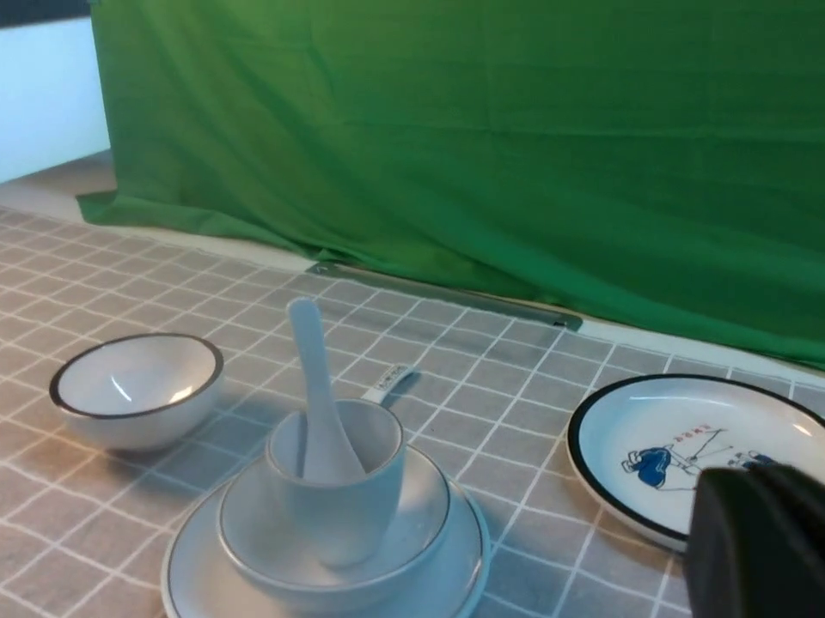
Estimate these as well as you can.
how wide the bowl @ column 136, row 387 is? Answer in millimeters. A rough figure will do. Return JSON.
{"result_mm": 111}
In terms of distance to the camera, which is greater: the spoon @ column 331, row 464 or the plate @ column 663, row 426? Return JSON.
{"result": "plate"}
